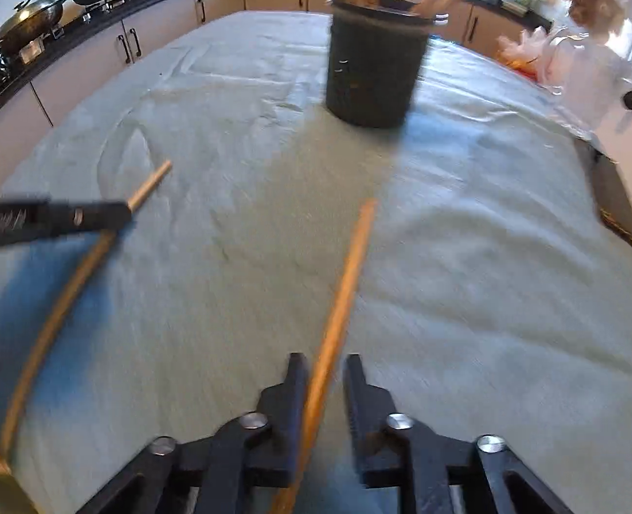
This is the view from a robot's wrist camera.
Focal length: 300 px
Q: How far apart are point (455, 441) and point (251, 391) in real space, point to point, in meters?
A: 0.088
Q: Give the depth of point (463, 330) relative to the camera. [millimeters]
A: 137
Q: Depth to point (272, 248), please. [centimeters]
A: 15.9
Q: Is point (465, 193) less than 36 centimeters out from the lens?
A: yes
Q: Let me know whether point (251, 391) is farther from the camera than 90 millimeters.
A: yes
